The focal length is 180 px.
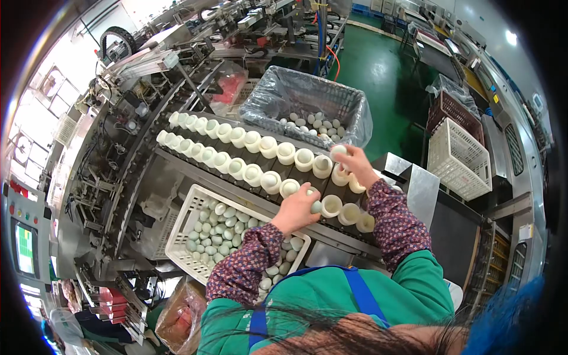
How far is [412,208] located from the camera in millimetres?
421

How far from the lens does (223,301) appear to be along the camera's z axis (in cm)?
31.1

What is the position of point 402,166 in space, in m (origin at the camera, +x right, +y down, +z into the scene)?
(0.458, -0.080, 0.567)

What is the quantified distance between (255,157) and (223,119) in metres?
0.268

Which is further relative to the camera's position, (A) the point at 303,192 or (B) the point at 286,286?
(A) the point at 303,192

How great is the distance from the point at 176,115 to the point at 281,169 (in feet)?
1.784

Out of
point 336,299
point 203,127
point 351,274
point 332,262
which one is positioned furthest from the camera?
point 203,127

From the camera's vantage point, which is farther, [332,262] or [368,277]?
[332,262]

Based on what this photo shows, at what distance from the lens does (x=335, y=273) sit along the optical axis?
0.328 meters

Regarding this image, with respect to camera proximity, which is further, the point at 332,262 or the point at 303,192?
the point at 332,262

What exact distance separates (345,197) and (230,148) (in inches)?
17.01

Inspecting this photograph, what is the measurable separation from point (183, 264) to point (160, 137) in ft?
1.793

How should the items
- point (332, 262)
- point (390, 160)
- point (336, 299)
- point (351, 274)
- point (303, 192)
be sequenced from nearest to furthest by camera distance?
point (336, 299) < point (351, 274) < point (303, 192) < point (332, 262) < point (390, 160)

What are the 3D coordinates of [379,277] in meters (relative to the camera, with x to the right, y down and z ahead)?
(0.181, 0.165, 0.269)

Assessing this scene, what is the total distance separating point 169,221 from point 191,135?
771 millimetres

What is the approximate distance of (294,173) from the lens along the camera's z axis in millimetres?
598

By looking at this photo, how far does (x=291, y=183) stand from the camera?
0.527m

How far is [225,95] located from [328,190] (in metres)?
1.226

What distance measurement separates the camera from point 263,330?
22.8 centimetres

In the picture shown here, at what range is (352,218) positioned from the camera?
48.8 cm

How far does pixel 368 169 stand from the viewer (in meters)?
0.418

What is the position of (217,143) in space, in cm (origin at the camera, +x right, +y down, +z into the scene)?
(-24.6, -17.3, 66.3)

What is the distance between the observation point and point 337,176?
0.541 meters
